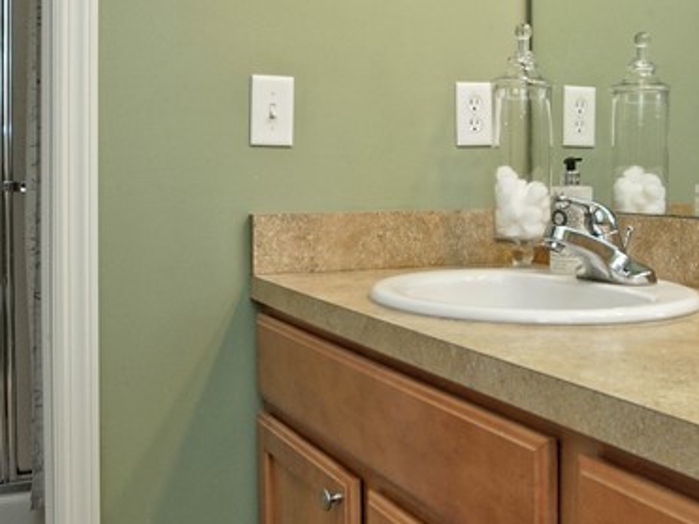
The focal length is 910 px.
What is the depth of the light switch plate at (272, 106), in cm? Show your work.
Edge pixels: (273, 74), (272, 148)
Actual size ≈ 12.2 cm
Apparent size = √((273 − 272)² + (148 − 74)²) = 74 px
Depth = focal length × actual size ÷ apparent size = 910 × 12.2 ÷ 74 = 150.0 cm
